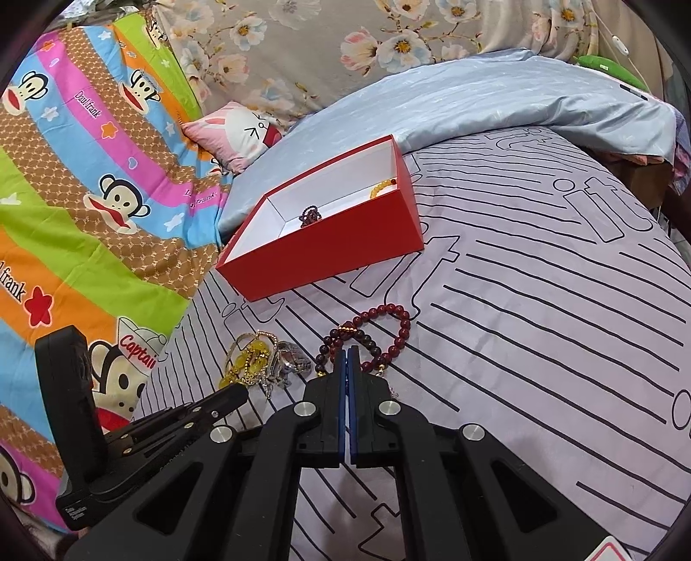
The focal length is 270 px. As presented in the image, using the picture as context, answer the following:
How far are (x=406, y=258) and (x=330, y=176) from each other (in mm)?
210

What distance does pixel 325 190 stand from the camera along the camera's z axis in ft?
1.304

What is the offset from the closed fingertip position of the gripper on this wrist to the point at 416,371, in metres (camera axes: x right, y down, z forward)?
(0.046, 0.019, 0.043)

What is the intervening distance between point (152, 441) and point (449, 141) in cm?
51.0

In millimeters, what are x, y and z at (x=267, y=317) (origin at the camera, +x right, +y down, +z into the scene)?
(-89, 31, 291)

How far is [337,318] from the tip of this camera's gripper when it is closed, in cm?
11.3

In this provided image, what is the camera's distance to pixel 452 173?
0.301 m

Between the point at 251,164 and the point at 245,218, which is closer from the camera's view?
the point at 245,218

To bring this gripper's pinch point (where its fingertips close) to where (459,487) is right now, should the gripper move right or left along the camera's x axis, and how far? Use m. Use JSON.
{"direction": "right", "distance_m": 0.030}

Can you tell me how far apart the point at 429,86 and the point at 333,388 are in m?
0.886

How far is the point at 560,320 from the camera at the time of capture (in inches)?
5.32

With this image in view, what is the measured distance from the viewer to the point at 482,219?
8.98 inches

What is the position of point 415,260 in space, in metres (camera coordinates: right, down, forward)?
(0.062, -0.027, 0.239)

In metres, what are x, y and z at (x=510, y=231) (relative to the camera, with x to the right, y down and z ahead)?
(0.145, -0.053, 0.202)

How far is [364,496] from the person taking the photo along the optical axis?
129 millimetres

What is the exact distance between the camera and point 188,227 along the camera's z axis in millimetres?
589

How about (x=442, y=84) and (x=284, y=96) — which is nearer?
(x=442, y=84)

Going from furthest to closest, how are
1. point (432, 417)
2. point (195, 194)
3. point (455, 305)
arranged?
point (195, 194), point (455, 305), point (432, 417)

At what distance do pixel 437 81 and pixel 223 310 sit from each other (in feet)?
3.008

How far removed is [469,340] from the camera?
16.6cm

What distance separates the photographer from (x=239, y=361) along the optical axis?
25.9 centimetres

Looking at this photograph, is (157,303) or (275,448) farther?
(157,303)

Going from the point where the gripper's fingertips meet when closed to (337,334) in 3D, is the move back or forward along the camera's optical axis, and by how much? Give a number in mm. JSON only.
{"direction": "forward", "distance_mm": 91}

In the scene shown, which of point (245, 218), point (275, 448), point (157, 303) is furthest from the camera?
point (245, 218)

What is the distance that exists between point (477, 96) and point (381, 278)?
491mm

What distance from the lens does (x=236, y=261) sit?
277 mm

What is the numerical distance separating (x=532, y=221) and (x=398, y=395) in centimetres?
19.0
